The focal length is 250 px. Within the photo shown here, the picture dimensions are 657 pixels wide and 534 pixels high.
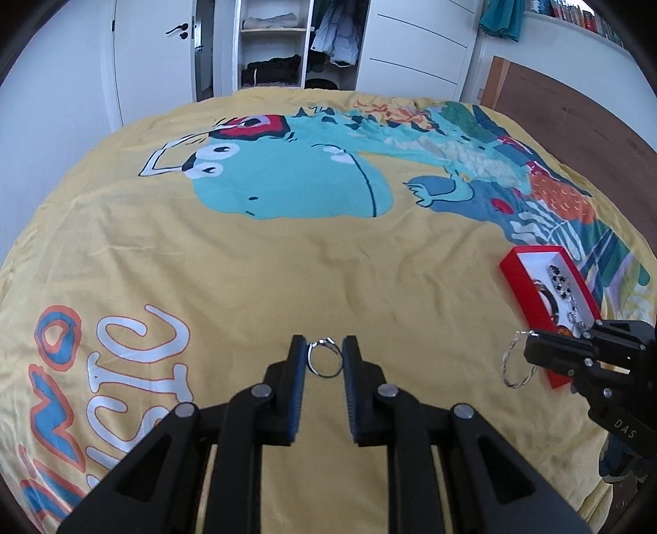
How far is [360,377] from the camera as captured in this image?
0.284ft

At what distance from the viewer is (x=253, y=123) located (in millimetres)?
525

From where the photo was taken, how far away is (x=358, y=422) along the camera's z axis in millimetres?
69

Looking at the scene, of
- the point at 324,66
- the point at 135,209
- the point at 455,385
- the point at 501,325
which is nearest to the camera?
the point at 455,385

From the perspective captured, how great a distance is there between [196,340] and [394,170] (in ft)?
1.39

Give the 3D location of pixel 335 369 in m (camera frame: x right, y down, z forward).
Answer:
(0.009, 0.079, 0.207)

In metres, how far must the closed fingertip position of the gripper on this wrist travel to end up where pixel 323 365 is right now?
0.09

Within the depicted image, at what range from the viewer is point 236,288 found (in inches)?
9.48

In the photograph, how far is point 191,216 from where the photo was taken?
0.29m

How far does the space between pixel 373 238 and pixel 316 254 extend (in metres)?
0.08

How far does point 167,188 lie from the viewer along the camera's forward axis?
330 mm

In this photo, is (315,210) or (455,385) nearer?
(455,385)

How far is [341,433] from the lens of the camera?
0.17m

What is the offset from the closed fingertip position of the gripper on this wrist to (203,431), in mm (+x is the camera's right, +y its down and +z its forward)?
(-39, 15, -67)

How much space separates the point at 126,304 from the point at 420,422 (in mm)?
273

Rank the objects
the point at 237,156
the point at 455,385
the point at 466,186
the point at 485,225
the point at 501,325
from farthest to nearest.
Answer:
1. the point at 466,186
2. the point at 237,156
3. the point at 485,225
4. the point at 501,325
5. the point at 455,385

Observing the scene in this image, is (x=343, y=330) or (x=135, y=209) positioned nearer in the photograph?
(x=343, y=330)

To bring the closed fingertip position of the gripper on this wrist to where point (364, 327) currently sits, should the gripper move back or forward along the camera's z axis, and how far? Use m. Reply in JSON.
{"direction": "forward", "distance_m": 0.102}

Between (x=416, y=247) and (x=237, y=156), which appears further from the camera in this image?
(x=237, y=156)

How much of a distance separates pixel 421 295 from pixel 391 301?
1.51 inches

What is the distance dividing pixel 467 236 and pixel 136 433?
1.505ft

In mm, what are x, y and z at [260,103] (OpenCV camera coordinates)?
(-210, -560, 656)

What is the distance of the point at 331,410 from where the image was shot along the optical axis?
0.602 feet

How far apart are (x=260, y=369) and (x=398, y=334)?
132mm

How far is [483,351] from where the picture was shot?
0.742 ft

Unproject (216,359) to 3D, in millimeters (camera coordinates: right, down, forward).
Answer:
(-93, 71, 195)

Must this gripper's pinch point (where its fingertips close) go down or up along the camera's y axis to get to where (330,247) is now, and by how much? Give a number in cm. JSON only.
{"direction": "up", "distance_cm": 6.9}
